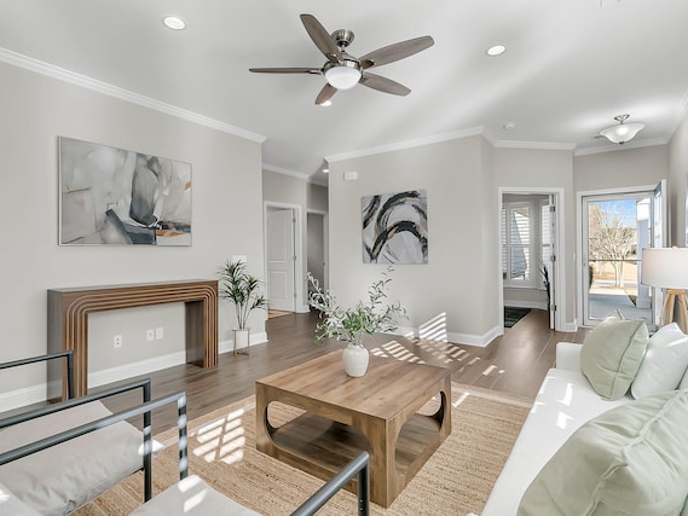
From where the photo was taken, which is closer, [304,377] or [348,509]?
[348,509]

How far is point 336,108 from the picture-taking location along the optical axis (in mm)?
4050

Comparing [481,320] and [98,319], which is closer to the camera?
[98,319]

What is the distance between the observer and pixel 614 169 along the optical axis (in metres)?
5.49

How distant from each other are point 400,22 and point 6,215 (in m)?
3.20

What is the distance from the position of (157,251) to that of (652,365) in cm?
390

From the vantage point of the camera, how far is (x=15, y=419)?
1.23 m

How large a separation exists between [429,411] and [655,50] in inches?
128

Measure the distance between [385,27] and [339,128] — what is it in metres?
2.05

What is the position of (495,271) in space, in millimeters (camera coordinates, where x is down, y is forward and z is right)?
(179, 5192, 2032)

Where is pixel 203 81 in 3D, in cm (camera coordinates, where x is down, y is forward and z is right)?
(-158, 338, -126)

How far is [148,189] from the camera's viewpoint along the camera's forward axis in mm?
3672

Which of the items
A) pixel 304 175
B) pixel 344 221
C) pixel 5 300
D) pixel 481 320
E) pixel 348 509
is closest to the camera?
pixel 348 509

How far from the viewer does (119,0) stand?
2300 millimetres

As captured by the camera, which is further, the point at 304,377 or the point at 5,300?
the point at 5,300

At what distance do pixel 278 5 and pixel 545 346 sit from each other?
14.8ft

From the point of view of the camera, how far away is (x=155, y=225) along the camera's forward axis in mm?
3738

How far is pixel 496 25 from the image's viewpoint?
265cm

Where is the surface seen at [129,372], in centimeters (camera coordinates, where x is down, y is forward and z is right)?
(108, 352, -201)

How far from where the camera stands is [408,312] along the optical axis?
5179 millimetres

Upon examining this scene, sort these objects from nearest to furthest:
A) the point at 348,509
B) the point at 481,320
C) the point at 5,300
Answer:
the point at 348,509 → the point at 5,300 → the point at 481,320

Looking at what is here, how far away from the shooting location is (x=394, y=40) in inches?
111

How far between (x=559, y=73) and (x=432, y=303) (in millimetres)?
2854
